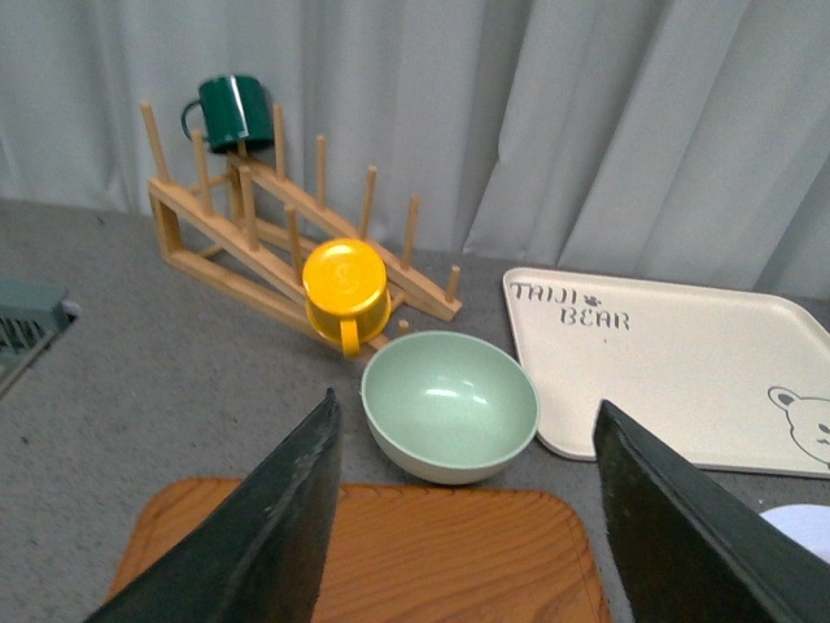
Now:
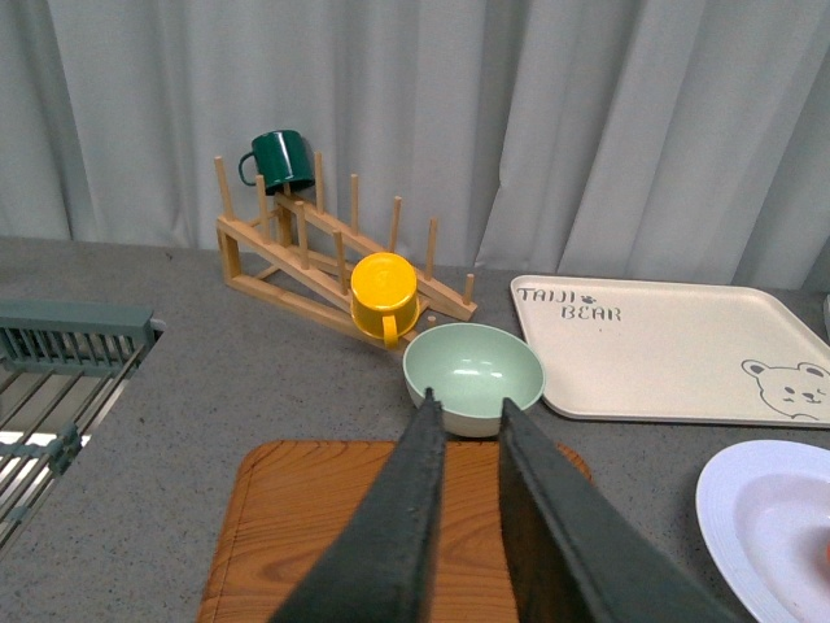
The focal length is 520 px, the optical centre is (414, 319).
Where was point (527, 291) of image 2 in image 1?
[521, 287]
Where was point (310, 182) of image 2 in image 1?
[269, 141]
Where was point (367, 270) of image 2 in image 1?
[324, 262]
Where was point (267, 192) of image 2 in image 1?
[216, 152]
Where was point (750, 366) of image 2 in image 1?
[777, 395]
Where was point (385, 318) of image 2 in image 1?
[344, 323]
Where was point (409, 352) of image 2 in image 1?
[371, 368]
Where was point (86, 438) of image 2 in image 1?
out of view
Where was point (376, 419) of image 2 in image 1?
hidden
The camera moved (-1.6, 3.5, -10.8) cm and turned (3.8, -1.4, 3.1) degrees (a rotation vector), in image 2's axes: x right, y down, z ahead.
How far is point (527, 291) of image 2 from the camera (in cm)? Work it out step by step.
In image 1: (521, 287)
Lens distortion: small
Corrected for the turn = (521, 287) rotated by (-3.8, 1.4, -3.1) degrees = (533, 315)
Parallax in y = 315 − 291 = 24 px
Pixels from centre = 315 − 319 = -4 px
Depth = (focal length × move down − pixels from centre × move ahead) / parallax = (520 × 3.5 − (-4) × (-10.8)) / 24 = (1820 − 43.2) / 24 = 1776.8 / 24 = 74.0 cm
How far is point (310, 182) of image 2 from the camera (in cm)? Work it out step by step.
In image 1: (269, 141)
Lens distortion: small
Corrected for the turn = (269, 141) rotated by (-3.8, 1.4, -3.1) degrees = (277, 187)
Parallax in x = 277 − 310 = -33 px
Pixels from centre = 277 − 414 = -137 px
Depth = (focal length × move right − pixels from centre × move ahead) / parallax = (520 × (-1.6) − (-137) × (-10.8)) / (-33) = (-832 − 1479.6) / (-33) = -2311.6 / (-33) = 70.0 cm
